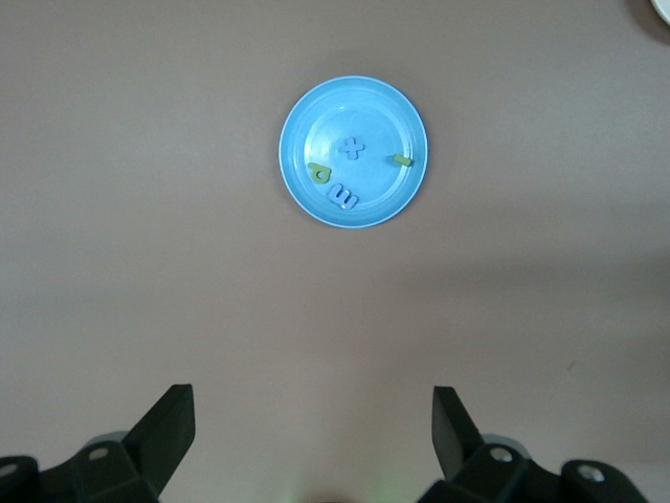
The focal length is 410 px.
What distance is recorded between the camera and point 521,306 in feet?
1.97

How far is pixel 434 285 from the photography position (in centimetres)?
60.0

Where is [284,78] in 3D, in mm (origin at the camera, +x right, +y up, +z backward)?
(-74, 243, -553)

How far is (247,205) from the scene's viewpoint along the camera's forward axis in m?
0.59

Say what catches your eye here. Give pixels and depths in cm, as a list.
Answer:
- blue plate (304, 115): 55.1 cm

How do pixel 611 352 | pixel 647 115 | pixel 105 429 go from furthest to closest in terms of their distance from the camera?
1. pixel 105 429
2. pixel 611 352
3. pixel 647 115

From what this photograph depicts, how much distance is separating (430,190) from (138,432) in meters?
0.51

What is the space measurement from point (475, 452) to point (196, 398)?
63.7 centimetres

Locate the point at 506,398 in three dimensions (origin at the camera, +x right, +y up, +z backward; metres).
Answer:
(0.262, -0.223, -0.631)

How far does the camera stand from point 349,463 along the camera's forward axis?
668mm

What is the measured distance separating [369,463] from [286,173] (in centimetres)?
48.4

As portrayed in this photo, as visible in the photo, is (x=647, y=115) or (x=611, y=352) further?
(x=611, y=352)

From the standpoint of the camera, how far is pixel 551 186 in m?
0.56

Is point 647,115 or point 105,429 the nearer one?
point 647,115

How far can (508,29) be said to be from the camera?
0.53 m

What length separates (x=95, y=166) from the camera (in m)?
0.59

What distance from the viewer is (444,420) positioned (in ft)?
0.43

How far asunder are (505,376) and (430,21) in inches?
20.53
